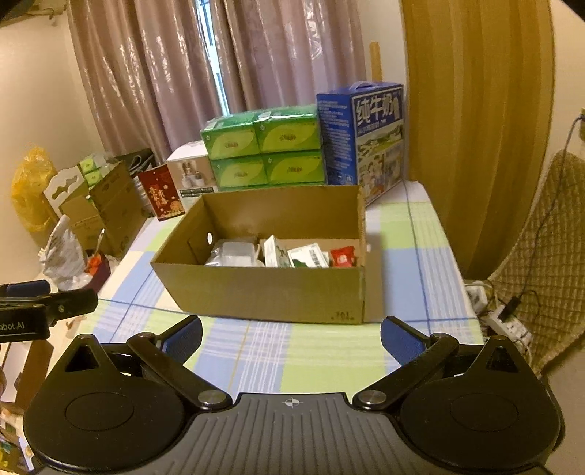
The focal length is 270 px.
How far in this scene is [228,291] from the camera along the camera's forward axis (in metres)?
0.408

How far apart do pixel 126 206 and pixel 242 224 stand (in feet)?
3.521

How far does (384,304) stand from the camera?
0.434 m

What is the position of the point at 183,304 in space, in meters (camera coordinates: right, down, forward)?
(-0.198, 0.095, 0.471)

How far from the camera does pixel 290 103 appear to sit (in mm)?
1344

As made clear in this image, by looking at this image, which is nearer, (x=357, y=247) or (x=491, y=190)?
(x=357, y=247)

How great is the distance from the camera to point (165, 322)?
475 millimetres

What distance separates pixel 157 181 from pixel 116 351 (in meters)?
0.707

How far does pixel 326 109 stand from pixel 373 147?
0.137 m

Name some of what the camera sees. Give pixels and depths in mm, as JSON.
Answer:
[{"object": "open cardboard box", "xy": [271, 292], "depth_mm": 390}, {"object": "blue milk carton", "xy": [366, 139], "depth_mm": 533}, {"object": "box stand green tissue packs", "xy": [263, 146], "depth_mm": 566}, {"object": "silver foil pouch", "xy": [219, 256], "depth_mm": 496}, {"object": "red packet", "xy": [343, 256], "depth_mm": 497}]

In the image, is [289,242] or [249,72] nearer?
[289,242]

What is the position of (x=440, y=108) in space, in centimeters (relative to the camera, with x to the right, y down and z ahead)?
(38.0, -37.0, 55.7)

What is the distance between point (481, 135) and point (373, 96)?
1.190 feet

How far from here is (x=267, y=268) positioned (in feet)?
1.165

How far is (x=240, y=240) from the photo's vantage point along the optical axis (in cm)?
58.5

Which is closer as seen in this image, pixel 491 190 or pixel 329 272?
pixel 329 272

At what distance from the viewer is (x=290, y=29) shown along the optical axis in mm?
1062

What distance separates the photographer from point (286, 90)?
51.07 inches
